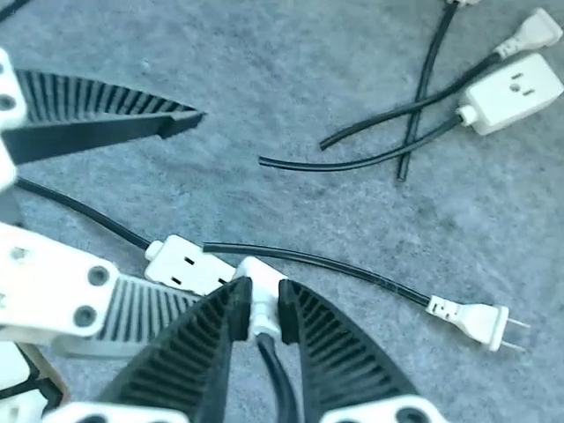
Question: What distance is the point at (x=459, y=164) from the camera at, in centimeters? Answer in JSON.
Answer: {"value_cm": 25}

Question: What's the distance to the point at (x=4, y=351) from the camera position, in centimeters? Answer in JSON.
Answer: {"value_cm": 20}

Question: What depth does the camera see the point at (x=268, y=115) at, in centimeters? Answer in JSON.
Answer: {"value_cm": 25}

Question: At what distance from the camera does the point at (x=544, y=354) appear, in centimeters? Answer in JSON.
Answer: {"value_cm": 23}

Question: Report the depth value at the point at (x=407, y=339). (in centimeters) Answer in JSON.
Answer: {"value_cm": 23}

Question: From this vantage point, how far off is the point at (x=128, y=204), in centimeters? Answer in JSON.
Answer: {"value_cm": 24}

